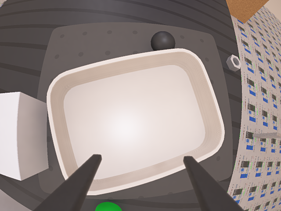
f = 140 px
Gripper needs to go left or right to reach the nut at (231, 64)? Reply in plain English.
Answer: To center on the nut at (231, 64), the arm must translate right.
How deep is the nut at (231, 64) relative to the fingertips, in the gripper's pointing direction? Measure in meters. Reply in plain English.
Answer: Along the gripper's pointing direction, the nut at (231, 64) lies ahead of the fingertips by 0.177 meters.
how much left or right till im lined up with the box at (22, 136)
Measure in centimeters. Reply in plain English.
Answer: For the fingers to line up with the box at (22, 136), the hand should shift 14.7 centimeters left.
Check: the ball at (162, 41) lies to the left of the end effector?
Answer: No
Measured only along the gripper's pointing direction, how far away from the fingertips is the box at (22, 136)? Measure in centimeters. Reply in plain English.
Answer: The forward offset of the box at (22, 136) from the gripper's fingertips along the approach axis is 1.7 centimeters.
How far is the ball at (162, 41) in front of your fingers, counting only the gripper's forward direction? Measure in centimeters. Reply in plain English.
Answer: The gripper's remaining advance to be level with the ball at (162, 41) is 12.9 centimeters.
